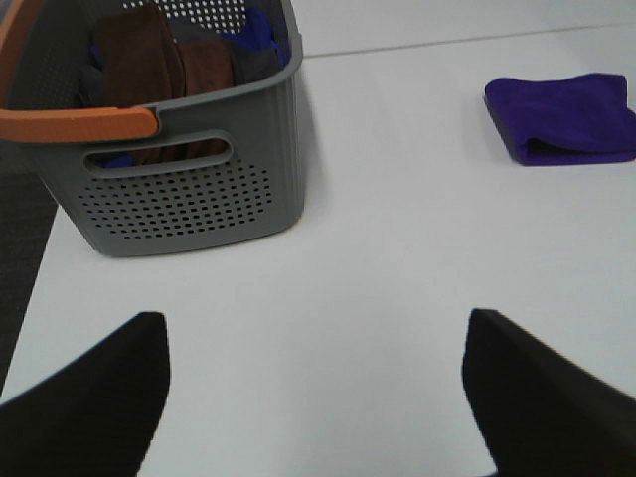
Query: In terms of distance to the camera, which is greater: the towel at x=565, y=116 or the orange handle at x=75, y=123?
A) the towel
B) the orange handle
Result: A
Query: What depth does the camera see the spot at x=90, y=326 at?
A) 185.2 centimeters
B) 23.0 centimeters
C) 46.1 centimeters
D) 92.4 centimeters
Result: C
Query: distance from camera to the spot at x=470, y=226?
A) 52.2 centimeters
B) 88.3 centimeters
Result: A
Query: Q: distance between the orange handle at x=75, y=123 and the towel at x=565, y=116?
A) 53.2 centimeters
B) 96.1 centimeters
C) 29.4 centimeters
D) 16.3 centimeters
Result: A
